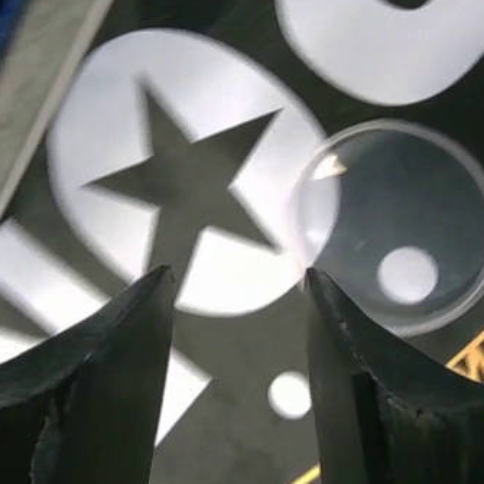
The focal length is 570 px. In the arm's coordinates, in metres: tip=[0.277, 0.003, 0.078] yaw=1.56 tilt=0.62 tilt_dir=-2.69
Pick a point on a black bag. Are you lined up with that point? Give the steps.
Black bag: at (477, 41)
Where the gripper would land if lowered straight down: (284, 223)
Error right in the image ≈ 0.054 m
Error up in the image ≈ 0.060 m
Image right, in the arm's axes = (cos(yaw), sin(yaw)) = (cos(1.56), sin(1.56)) = (0.011, 1.000)
Image up, in the arm's axes = (-sin(yaw), cos(yaw)) = (-1.000, 0.011)
Move = error right · image right + error up · image up = 0.054 · (0.011, 1.000) + 0.060 · (-1.000, 0.011) = (-0.059, 0.055) m
Goal = tip + move = (0.277, 0.003) + (-0.059, 0.055) = (0.218, 0.058) m
Length of the move = √((-0.059)² + 0.055²) = 0.081 m
Lined up (within 0.02 m)? 0.081 ≥ 0.02, so no
